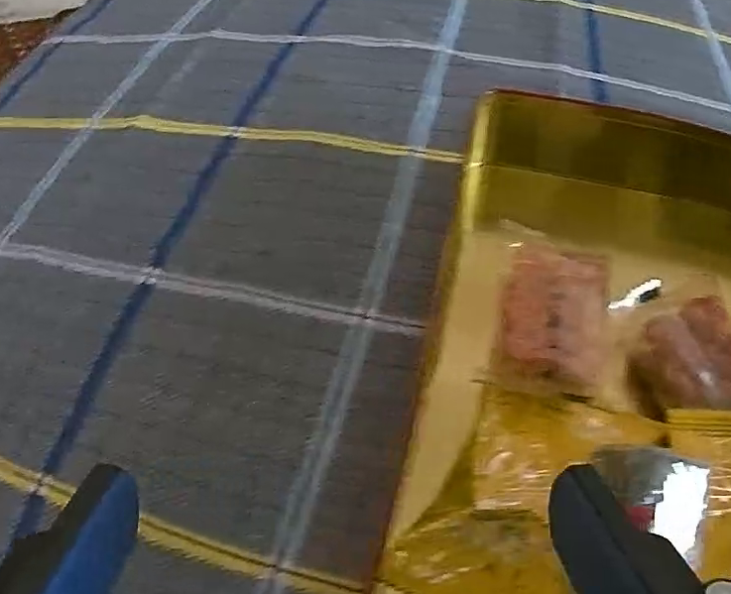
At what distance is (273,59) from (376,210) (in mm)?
162

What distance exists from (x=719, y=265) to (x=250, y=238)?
0.23 m

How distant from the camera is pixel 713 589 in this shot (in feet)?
0.23

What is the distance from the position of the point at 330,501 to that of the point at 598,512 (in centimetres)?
13.4

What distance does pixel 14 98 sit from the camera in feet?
1.27

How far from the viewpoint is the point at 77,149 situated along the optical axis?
1.114 ft

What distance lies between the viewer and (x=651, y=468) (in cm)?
16.4

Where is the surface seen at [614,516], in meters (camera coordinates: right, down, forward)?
(0.040, 0.035, 0.088)

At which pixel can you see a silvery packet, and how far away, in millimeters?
(665, 488), 161 millimeters

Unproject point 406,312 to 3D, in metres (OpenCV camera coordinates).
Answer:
(0.017, 0.007, 0.257)

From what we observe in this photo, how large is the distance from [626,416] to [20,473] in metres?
0.24

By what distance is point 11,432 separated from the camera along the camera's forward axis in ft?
0.74

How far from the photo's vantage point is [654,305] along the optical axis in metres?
0.23

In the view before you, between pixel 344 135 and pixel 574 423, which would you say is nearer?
pixel 574 423

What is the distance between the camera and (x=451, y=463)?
0.21m

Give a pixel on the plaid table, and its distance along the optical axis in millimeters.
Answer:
[188, 270], 276 millimeters

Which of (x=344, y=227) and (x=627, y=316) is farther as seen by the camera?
(x=344, y=227)

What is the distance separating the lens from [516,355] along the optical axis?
204mm

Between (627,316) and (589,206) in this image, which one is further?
(589,206)
